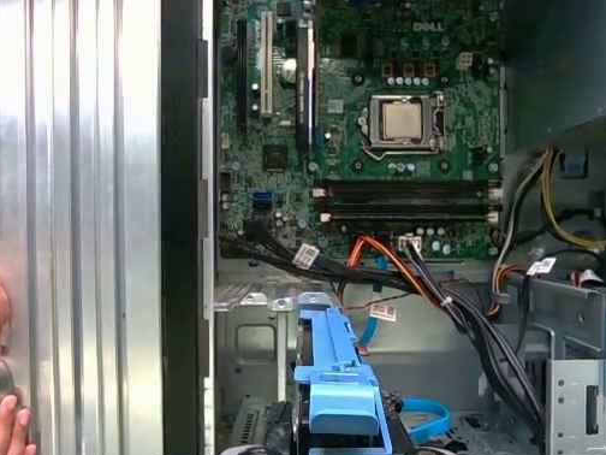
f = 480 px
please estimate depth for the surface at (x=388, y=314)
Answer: about 37 centimeters
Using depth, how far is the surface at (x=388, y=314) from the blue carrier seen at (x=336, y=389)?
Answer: about 25 centimeters
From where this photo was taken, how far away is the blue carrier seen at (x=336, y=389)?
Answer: about 13 centimeters
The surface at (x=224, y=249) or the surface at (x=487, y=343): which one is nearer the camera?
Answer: the surface at (x=487, y=343)
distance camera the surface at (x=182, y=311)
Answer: about 25 centimeters
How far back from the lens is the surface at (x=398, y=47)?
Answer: about 41 centimeters
